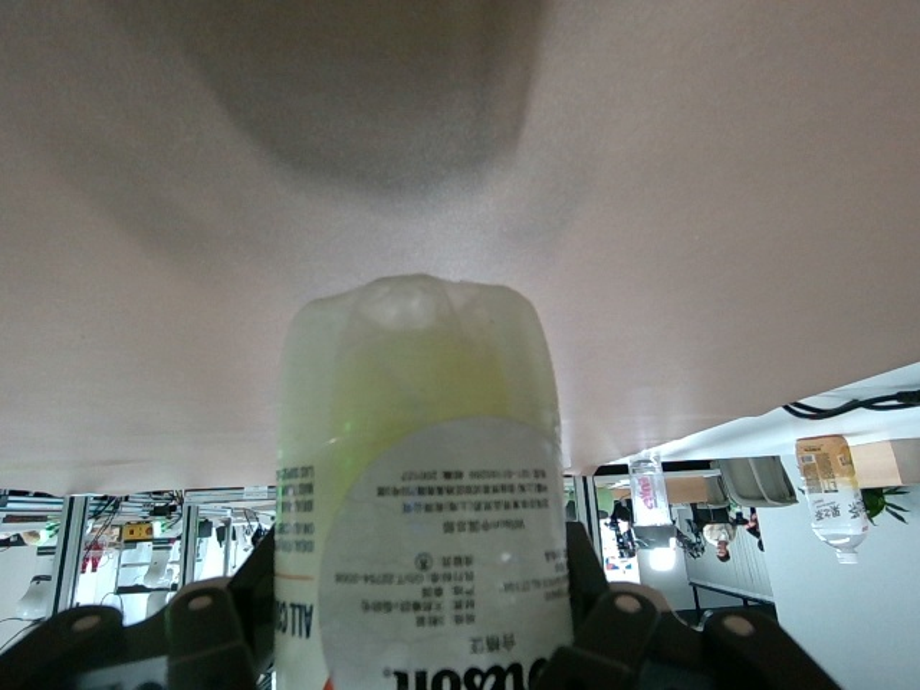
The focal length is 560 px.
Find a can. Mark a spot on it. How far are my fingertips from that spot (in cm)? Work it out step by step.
Where the fingertips would meet: at (429, 561), depth ≈ 16.4 cm
Can: at (420, 488), depth ≈ 11.2 cm
Forward = object depth − fingertip depth = 11.2 − 16.4 = -5.2 cm
Right of the fingertips ≈ 0.1 cm
Down from the fingertips ≈ -3.5 cm
Total distance = √(forward² + right² + down²) = √((-5.2)² + 0.1² + (-3.5)²) = 6.3 cm
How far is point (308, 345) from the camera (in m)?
0.130
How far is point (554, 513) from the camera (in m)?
0.125
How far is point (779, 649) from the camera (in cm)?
9.7
